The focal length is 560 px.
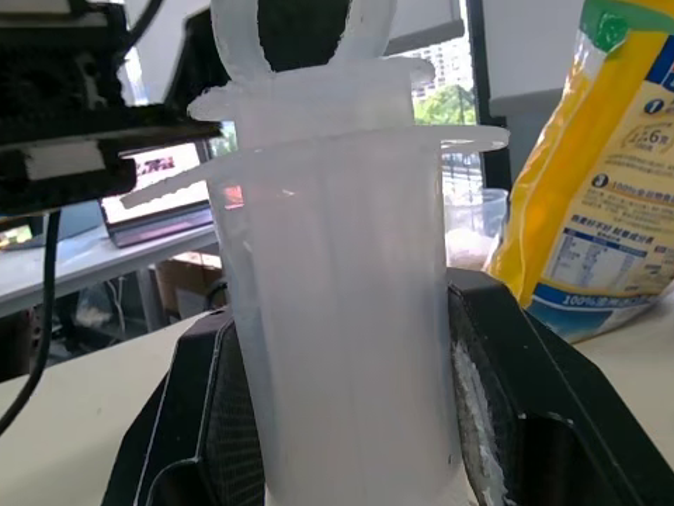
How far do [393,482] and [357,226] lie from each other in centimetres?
3.9

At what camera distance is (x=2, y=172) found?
13.3 centimetres

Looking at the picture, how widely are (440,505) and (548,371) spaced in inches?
1.29

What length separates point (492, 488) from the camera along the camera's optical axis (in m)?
0.070

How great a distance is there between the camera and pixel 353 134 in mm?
72

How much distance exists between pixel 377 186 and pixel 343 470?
0.042 metres

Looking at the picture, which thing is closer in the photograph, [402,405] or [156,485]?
[156,485]

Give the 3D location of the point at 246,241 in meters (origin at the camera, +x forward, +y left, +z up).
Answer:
(0.075, 0.012, 0.002)

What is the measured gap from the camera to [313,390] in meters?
0.078

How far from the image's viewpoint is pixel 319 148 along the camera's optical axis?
71 millimetres

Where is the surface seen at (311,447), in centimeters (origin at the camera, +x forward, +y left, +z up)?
(8.1, 0.4, -2.9)

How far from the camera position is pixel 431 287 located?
0.079 meters

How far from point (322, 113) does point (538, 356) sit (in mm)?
40

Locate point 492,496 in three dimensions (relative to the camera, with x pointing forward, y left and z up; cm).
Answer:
(7.0, -1.9, -3.1)

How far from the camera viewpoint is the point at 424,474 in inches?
3.29

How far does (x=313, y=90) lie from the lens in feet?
0.237

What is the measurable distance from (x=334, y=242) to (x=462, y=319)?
20mm

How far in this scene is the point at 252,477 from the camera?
0.076 m

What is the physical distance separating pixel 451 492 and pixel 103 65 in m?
0.128
